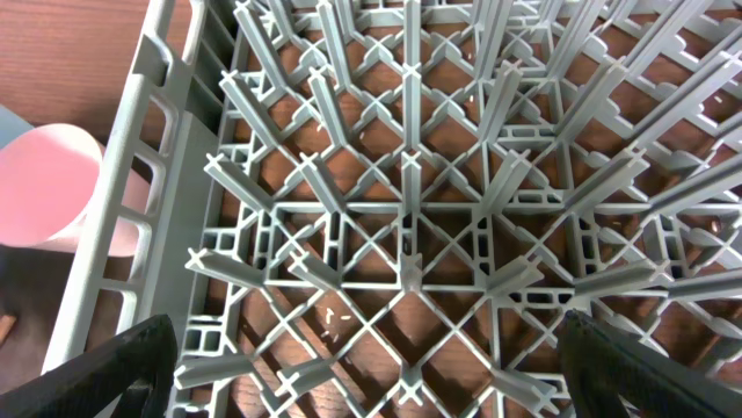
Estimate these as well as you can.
Query: How far off are the gripper fingertips from the pink cup? Round it.
Result: 24 centimetres
